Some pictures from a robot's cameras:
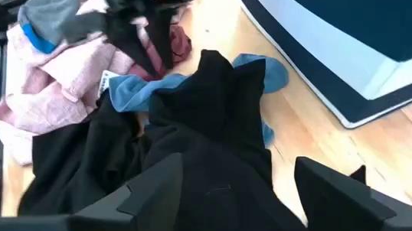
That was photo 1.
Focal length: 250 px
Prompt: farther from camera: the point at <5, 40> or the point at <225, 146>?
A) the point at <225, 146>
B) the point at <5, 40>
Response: B)

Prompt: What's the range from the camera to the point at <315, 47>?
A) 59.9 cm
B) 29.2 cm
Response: B)

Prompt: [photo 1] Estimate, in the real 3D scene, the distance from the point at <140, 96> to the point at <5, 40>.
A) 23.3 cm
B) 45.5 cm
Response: B)

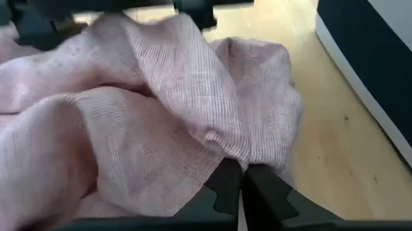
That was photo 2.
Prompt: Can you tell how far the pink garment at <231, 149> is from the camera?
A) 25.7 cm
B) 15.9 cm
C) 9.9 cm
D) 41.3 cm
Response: C)

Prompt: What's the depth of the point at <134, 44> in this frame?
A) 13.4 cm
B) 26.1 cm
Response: A)

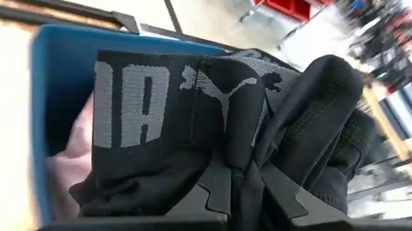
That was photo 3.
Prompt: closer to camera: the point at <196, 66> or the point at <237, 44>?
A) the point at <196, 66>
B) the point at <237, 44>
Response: A)

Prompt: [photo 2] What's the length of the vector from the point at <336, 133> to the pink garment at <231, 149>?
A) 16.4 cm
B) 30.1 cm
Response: A)

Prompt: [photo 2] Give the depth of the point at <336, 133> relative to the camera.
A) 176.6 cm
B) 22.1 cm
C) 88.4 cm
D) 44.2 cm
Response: B)

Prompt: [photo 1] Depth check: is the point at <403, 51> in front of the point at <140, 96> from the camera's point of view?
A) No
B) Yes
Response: B)

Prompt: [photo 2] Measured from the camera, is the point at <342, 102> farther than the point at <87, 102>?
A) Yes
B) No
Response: A)

